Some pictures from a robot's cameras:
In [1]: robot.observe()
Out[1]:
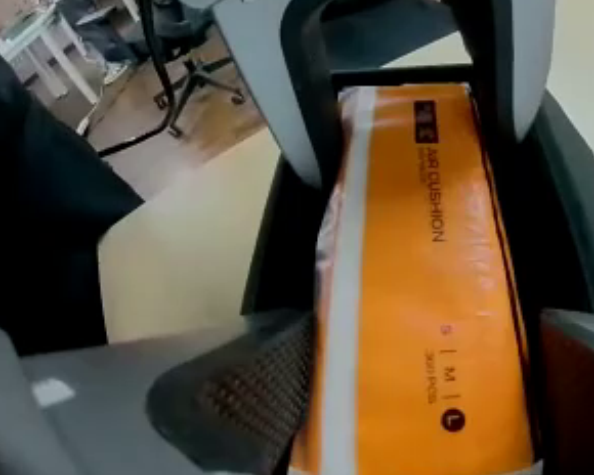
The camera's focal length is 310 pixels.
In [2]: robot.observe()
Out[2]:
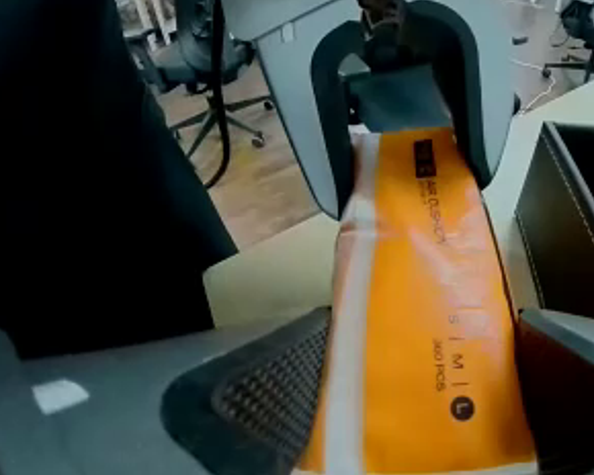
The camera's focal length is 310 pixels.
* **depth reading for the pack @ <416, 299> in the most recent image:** 96mm.
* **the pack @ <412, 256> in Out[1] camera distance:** 95mm.
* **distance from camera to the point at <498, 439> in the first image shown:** 51mm.
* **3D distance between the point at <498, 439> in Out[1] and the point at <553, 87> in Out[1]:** 313mm.
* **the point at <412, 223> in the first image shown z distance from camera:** 99mm.
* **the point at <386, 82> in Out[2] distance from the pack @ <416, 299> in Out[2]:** 1080mm.
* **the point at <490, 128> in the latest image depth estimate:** 113mm.
